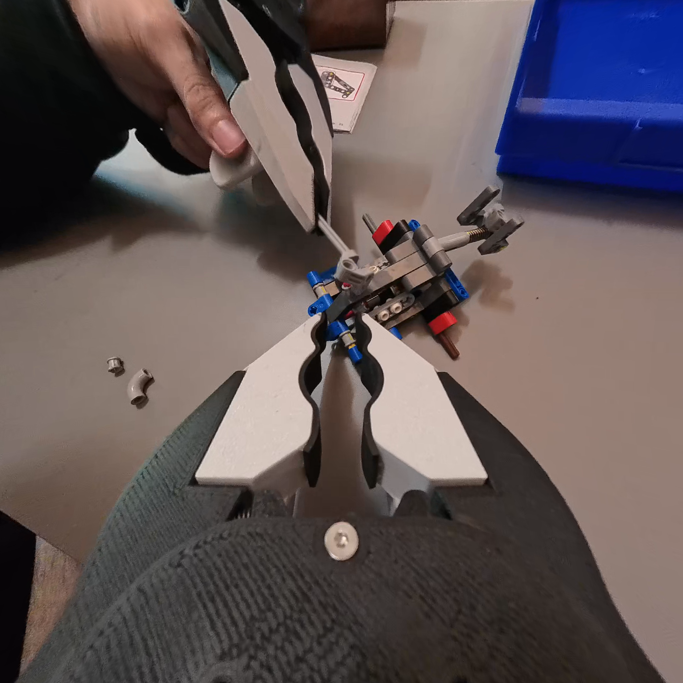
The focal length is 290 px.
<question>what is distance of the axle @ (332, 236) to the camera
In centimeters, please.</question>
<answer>Approximately 14.2 centimeters</answer>
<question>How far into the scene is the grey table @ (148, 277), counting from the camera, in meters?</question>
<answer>Approximately 0.214 meters</answer>
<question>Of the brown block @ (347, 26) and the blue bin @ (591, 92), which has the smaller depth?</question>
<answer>The blue bin</answer>
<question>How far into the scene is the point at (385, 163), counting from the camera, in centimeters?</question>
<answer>Approximately 23.1 centimeters</answer>
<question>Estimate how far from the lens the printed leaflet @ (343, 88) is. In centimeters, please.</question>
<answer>Approximately 27.5 centimeters</answer>
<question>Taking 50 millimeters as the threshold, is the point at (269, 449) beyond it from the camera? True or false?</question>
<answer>True</answer>
